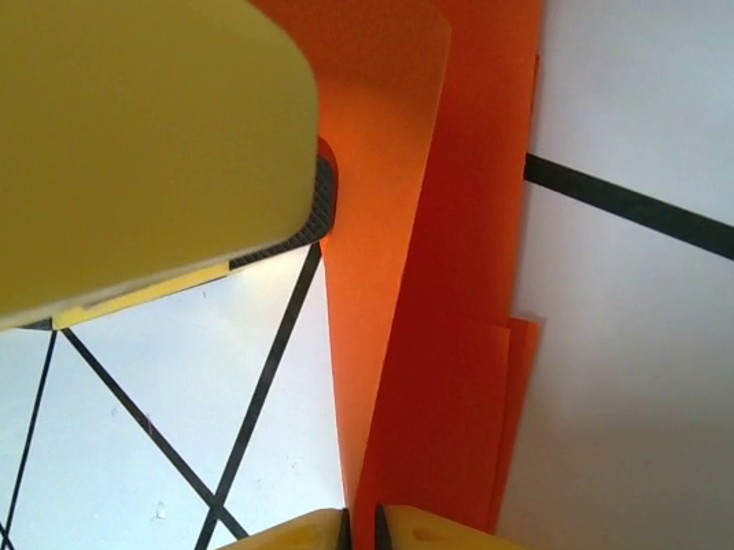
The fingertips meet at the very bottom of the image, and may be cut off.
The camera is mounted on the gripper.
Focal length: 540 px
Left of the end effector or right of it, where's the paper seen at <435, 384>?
right

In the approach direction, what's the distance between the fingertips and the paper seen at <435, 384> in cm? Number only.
1.3

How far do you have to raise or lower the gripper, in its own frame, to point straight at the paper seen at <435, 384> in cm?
2.2 up

